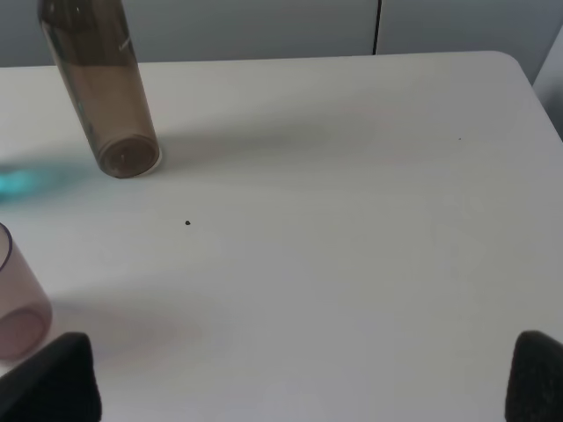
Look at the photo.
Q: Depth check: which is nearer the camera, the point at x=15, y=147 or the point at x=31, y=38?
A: the point at x=15, y=147
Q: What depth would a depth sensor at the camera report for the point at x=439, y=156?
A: 53.0 centimetres
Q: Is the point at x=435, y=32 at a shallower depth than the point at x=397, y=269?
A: no
